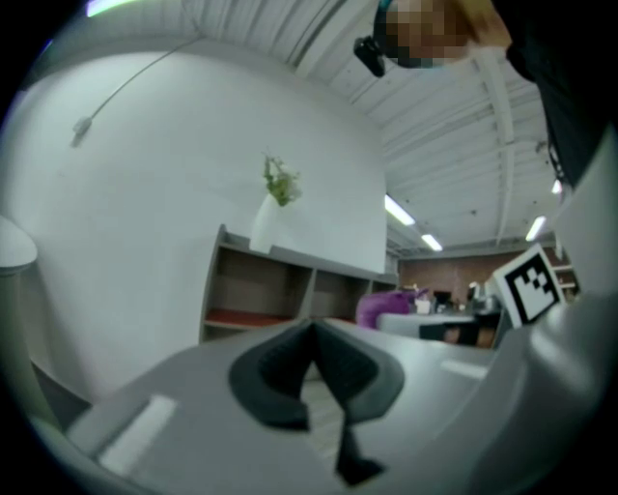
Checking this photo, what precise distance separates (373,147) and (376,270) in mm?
1055

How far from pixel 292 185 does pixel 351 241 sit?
465 millimetres

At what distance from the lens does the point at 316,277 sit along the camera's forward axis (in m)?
0.619

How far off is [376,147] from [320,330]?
1521 mm

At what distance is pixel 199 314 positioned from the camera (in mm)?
395

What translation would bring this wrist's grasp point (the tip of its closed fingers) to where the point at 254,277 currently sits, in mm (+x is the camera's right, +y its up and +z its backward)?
(-210, -58, -396)

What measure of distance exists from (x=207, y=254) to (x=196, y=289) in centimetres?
12.3

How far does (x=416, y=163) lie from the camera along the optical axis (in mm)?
1576

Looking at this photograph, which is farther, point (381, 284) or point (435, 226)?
point (435, 226)

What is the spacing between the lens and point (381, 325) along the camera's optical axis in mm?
132

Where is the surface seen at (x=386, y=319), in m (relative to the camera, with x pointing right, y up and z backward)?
(0.079, -0.074, -0.130)

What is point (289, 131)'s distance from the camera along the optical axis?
0.644m

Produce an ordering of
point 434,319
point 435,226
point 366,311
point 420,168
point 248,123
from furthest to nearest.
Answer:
1. point 435,226
2. point 420,168
3. point 248,123
4. point 366,311
5. point 434,319

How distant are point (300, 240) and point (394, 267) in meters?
6.163

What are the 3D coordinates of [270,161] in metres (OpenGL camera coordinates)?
(-0.121, 0.265, -0.405)

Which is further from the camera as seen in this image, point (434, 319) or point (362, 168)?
point (362, 168)

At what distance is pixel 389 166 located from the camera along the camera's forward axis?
5.841ft

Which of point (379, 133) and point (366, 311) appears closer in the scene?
point (366, 311)

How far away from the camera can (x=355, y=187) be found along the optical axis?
0.857 metres

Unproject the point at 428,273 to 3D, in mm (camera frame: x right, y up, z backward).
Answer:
(4706, -1023, -4818)

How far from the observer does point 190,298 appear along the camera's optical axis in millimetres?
389

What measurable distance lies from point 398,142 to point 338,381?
214.0cm

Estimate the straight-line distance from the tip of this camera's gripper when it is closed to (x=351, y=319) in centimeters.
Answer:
63.5

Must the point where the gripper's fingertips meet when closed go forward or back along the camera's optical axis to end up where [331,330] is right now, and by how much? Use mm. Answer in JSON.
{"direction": "back", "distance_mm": 21}

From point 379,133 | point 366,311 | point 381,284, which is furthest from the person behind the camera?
point 379,133

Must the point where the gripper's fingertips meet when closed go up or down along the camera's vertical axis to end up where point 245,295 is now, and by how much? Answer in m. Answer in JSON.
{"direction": "down", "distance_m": 0.118}

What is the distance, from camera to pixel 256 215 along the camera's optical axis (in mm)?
534
